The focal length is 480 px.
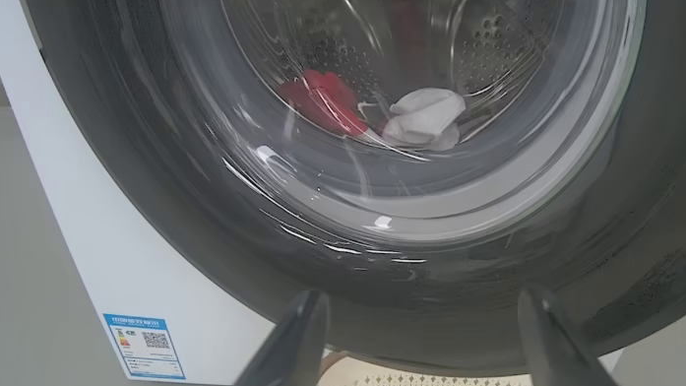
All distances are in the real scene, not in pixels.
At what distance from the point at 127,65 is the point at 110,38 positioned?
20mm

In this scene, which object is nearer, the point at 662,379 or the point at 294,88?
the point at 294,88

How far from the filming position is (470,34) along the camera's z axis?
45.1 centimetres

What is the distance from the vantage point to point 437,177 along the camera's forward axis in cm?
44.6

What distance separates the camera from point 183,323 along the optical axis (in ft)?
1.852

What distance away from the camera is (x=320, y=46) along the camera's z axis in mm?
492

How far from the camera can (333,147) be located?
48.3 centimetres

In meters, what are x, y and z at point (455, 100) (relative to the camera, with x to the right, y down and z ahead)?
(0.114, -0.092, 0.484)

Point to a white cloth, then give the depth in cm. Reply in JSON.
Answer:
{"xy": [424, 117], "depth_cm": 49.5}

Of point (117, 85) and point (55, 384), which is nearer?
point (117, 85)

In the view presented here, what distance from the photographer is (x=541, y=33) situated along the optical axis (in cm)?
39.9

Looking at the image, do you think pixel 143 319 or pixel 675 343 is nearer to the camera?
pixel 143 319

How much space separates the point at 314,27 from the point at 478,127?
0.181 meters

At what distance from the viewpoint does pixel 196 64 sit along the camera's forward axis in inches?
16.73

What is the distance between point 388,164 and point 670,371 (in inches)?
22.68

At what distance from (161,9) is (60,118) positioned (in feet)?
0.450

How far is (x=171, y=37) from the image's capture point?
1.341ft

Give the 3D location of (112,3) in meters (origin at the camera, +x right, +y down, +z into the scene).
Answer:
(-0.157, -0.130, 0.377)
